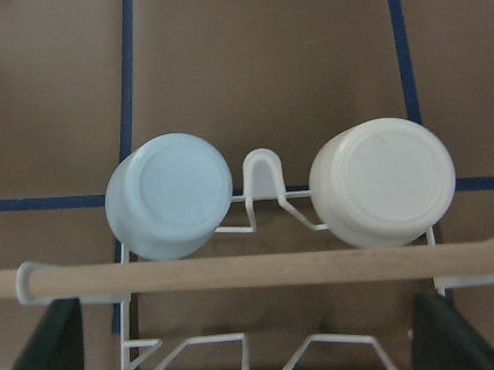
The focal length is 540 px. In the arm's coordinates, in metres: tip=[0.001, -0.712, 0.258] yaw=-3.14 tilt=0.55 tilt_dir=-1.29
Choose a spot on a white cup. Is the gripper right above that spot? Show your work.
White cup: pixel (382, 181)
Where the gripper would land: (286, 332)
Error right in the picture ~ 0.066 m
Error up in the picture ~ 0.075 m
Picture right, in the arm's axes = (cos(yaw), sin(yaw)) = (cos(-3.14), sin(-3.14)) = (-1.000, -0.002)
Picture up, in the arm's axes = (-sin(yaw), cos(yaw)) = (0.002, -1.000)
Move = error right * picture right + error up * picture up = 0.066 * (-1.000, -0.002) + 0.075 * (0.002, -1.000) = (-0.066, -0.075) m
Target = tip + move = (0.001, -0.712) + (-0.066, -0.075) = (-0.065, -0.787) m
Distance to move = sqrt((-0.066)**2 + (-0.075)**2) = 0.100 m
Lined up (within 0.02 m)? 0.100 >= 0.02, so no
